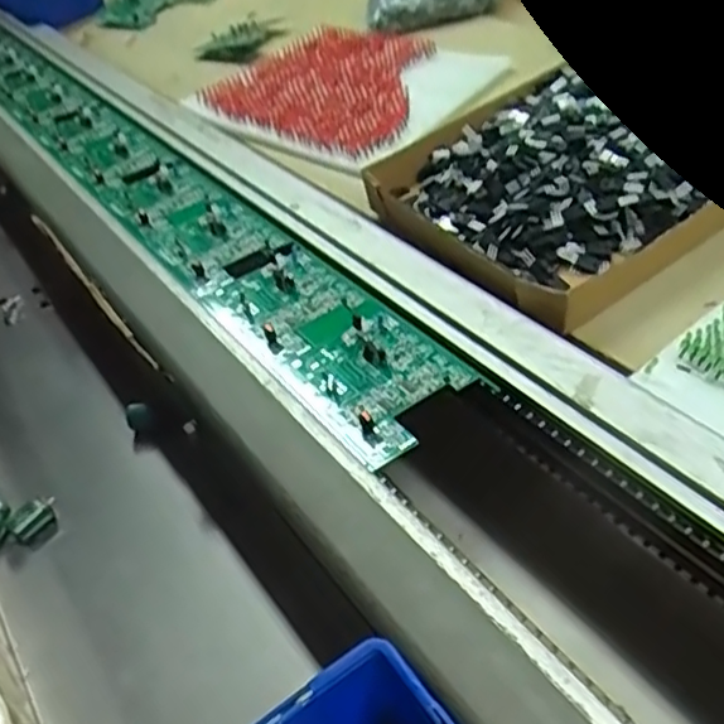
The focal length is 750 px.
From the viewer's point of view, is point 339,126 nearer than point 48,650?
No

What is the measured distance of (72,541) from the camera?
0.48 m

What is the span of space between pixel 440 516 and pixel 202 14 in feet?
2.94

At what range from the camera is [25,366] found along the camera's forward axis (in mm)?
656

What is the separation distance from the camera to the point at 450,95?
73.4 centimetres

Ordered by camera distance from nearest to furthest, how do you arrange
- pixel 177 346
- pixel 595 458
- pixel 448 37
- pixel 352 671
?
pixel 352 671
pixel 595 458
pixel 177 346
pixel 448 37

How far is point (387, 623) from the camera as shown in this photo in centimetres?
32.8

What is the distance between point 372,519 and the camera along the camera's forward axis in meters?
0.37

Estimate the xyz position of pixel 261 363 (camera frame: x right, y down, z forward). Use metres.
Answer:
(-0.064, 0.001, 0.481)

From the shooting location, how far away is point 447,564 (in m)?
0.35

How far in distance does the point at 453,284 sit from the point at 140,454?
0.25 m

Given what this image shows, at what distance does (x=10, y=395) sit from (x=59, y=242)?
0.447 feet

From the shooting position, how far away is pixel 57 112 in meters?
0.90

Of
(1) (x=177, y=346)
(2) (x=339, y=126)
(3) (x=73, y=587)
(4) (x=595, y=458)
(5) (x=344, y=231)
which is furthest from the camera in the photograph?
(2) (x=339, y=126)

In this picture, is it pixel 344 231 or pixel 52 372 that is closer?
pixel 344 231

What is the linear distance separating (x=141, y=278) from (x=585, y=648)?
40.3 centimetres

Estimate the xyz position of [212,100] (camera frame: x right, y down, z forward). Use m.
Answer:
(-0.165, -0.289, 0.827)

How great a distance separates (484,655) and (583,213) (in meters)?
0.33

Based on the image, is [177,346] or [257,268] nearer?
[177,346]

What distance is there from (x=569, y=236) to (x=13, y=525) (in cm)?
41.3

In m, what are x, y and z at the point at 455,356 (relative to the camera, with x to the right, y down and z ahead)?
(0.059, -0.004, 0.469)

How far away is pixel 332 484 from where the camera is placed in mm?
388

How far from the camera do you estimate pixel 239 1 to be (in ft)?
3.55
